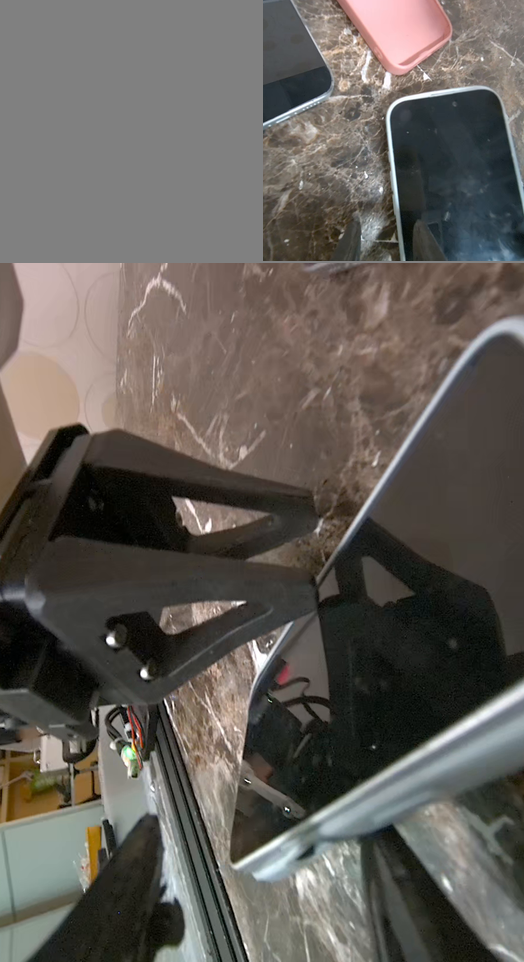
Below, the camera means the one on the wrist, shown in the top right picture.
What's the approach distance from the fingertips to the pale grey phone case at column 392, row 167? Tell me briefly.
2.4 centimetres.
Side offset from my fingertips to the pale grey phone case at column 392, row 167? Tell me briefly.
0.5 centimetres right, roughly.
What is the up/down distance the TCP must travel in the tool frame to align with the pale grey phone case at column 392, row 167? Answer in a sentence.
The pale grey phone case at column 392, row 167 is 2.4 centimetres up.
